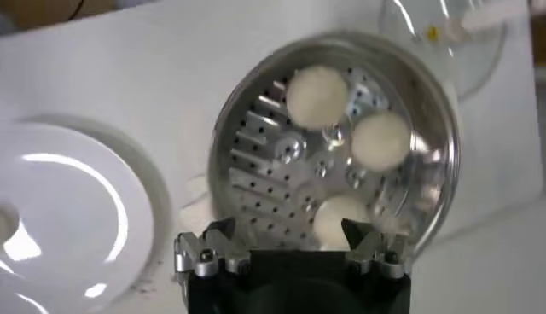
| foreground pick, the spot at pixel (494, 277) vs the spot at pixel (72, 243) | spot at pixel (72, 243) |
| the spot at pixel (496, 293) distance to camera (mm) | 606 |
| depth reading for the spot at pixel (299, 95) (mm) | 320 |
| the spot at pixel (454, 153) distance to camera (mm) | 333 |
